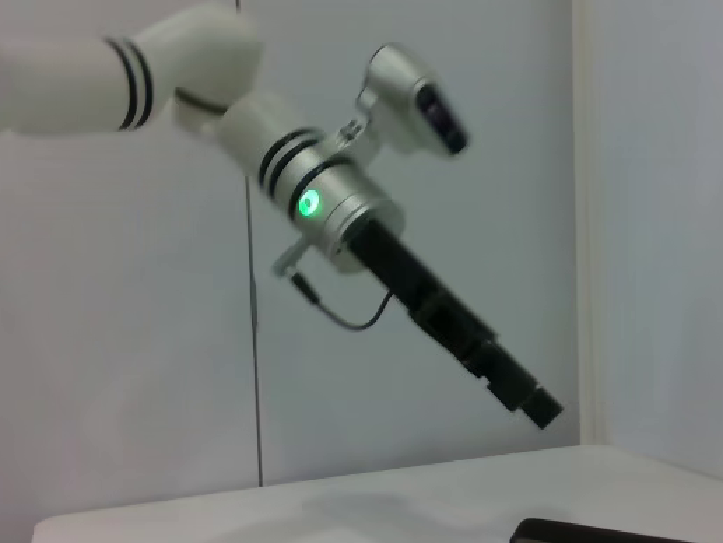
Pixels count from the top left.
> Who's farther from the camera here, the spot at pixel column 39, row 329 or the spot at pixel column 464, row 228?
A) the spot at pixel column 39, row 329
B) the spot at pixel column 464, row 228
B) the spot at pixel column 464, row 228
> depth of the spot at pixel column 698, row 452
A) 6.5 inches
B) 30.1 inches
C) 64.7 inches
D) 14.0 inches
B) 30.1 inches
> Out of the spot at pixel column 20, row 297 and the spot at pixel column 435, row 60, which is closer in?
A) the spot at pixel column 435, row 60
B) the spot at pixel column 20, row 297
B) the spot at pixel column 20, row 297
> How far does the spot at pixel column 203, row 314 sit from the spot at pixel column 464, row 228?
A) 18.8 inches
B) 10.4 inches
B) 10.4 inches
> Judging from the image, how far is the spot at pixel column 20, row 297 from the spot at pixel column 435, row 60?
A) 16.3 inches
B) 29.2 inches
A) 16.3 inches
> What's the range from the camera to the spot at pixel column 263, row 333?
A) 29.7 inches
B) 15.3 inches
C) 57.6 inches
A) 29.7 inches
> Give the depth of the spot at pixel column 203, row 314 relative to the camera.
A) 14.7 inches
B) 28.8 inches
B) 28.8 inches
